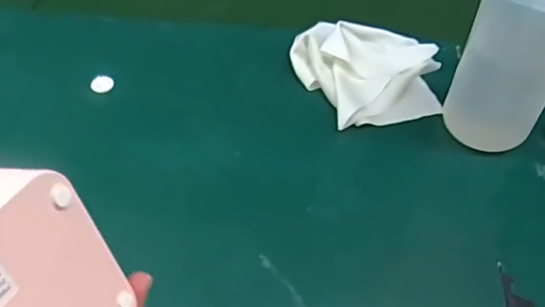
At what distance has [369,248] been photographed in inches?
15.71

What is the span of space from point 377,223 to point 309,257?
61 millimetres

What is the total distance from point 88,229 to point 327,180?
23.7 cm

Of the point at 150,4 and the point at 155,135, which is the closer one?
the point at 155,135

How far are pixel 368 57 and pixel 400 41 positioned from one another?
4.1 centimetres

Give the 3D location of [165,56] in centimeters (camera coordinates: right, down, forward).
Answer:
(-10.4, -9.4, 53.8)

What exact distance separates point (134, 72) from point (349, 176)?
230 millimetres

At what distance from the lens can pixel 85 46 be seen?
0.55 m

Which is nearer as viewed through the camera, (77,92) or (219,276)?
(219,276)

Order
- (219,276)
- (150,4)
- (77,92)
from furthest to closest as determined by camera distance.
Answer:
(150,4), (77,92), (219,276)

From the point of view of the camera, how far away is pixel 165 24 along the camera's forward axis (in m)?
0.57

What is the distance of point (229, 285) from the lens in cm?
38.3

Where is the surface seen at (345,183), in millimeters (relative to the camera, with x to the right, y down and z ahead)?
(60, 24, 445)

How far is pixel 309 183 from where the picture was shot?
445 mm

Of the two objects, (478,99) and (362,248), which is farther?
(478,99)

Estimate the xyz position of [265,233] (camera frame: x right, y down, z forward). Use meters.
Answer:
(-0.005, 0.060, 0.411)

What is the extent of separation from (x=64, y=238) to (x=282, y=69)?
333mm

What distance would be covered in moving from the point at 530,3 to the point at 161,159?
301 mm

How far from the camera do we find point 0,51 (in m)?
0.53

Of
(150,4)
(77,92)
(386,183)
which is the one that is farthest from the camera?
(150,4)

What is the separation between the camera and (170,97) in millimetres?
504

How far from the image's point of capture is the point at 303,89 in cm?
51.5

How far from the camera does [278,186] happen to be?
1.451 feet
